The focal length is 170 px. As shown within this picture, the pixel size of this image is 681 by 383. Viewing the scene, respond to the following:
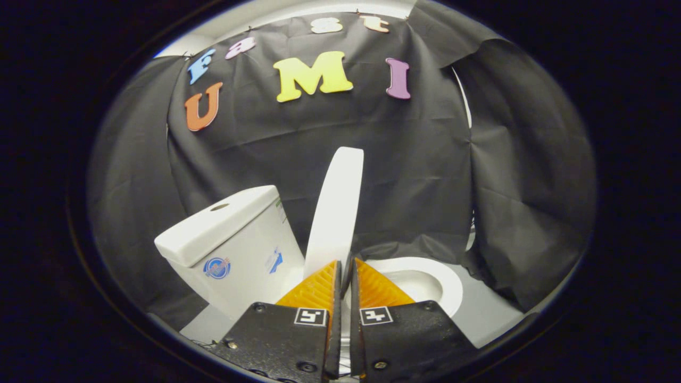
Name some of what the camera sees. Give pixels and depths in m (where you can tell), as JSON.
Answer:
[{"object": "bowl", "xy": [425, 282]}, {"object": "tank", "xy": [229, 241], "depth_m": 0.233}, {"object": "toilet lid", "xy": [336, 205]}]

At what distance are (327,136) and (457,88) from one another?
83.2cm

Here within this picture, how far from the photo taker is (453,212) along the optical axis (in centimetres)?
93.4

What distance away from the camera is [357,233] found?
1104 millimetres

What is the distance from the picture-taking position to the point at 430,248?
1.04 meters

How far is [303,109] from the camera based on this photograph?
773 millimetres

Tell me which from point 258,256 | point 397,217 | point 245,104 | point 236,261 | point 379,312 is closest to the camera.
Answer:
point 379,312

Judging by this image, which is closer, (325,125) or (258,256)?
(258,256)

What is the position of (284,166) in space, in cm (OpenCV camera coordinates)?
(-33.5, -17.7, 89.1)

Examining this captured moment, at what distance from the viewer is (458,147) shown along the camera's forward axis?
0.78 meters

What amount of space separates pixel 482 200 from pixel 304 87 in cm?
119.6

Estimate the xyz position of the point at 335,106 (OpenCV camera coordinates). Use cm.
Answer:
(-4.9, -52.3, 78.2)

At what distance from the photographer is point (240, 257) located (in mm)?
254

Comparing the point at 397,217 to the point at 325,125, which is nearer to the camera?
the point at 325,125

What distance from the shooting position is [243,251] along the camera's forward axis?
0.27 meters

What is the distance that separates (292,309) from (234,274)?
0.24 m

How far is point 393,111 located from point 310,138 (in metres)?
0.49

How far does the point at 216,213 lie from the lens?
10.25 inches
